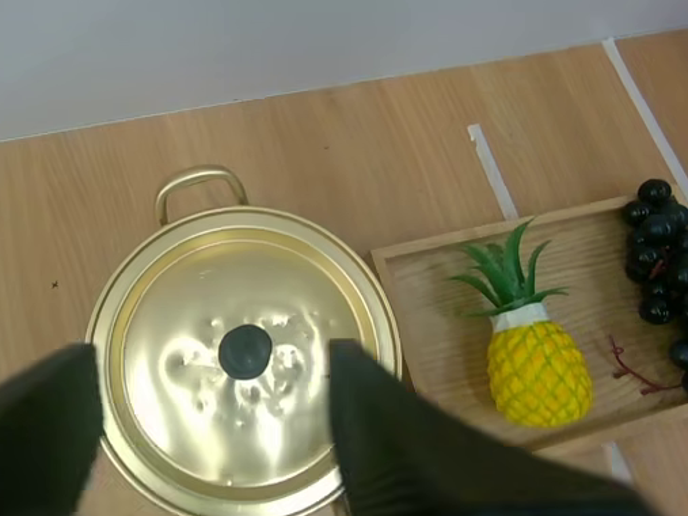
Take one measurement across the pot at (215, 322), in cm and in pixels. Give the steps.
True size ≈ 17.0 cm
Edge pixels: (167, 509), (335, 237)
Size in the image = sqrt((335 - 167)^2 + (509 - 237)^2) = 320 px
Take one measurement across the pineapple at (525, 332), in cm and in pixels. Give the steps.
True size ≈ 11.7 cm
Edge pixels: (496, 245), (556, 425)
Size in the image = sqrt((556 - 496)^2 + (425 - 245)^2) = 190 px
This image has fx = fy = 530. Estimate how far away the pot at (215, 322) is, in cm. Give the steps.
Distance from the camera = focal length * true size / size in the image = 530 * 17.0 / 320 = 28.2 cm
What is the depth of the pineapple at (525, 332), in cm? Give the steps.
Distance from the camera = focal length * true size / size in the image = 530 * 11.7 / 190 = 32.6 cm
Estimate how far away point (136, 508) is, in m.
0.320
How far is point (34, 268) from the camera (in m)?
0.363
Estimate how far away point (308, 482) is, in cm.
26.7
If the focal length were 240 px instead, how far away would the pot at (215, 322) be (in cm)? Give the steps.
Distance from the camera = focal length * true size / size in the image = 240 * 17.0 / 320 = 12.8 cm
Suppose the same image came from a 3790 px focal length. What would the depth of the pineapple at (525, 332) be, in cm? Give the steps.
Distance from the camera = focal length * true size / size in the image = 3790 * 11.7 / 190 = 233.4 cm
